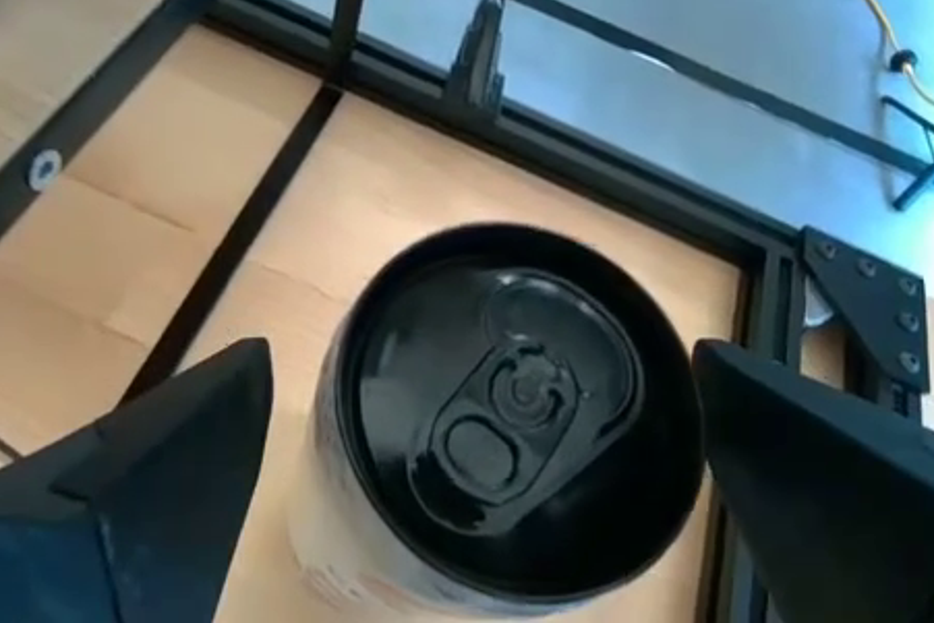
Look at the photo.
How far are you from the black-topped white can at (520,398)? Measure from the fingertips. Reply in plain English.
Distance from the claw tips to the black-topped white can at (520,398) is estimated at 1.3 cm.
